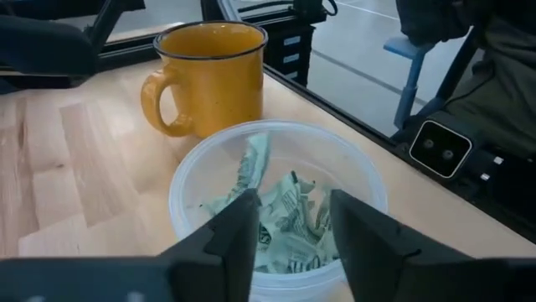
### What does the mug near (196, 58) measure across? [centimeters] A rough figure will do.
11

